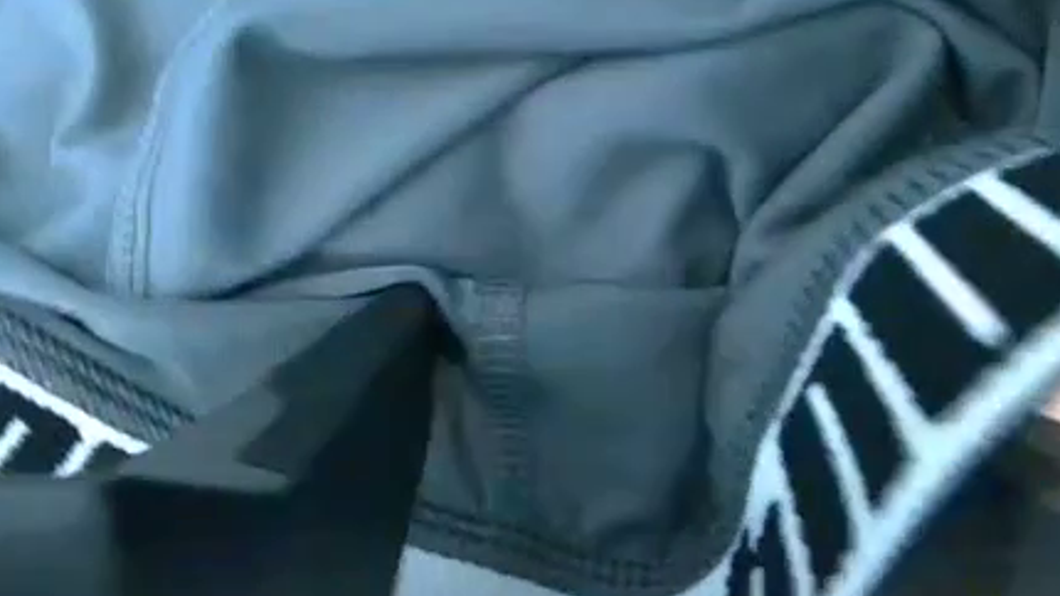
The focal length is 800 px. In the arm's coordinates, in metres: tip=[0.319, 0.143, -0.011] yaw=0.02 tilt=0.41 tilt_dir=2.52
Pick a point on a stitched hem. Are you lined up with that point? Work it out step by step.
Stitched hem: pixel (489, 336)
Going straight down, the gripper lands at: (607, 317)
Error right in the image: about -0.015 m
Error up in the image: about -0.003 m
Image right, in the arm's axes = (cos(yaw), sin(yaw)) = (cos(0.02), sin(0.02)) = (1.000, 0.020)
Image up, in the arm's axes = (-sin(yaw), cos(yaw)) = (-0.020, 1.000)
Move = error right * image right + error up * image up = -0.015 * (1.000, 0.020) + (-0.003) * (-0.020, 1.000) = (-0.015, -0.003) m
New position = tip + move = (0.319, 0.143) + (-0.015, -0.003) = (0.304, 0.140) m
Distance to move = sqrt((-0.015)^2 + (-0.003)^2) = 0.015 m
Lined up (within 0.02 m)? 0.015 < 0.02, so yes
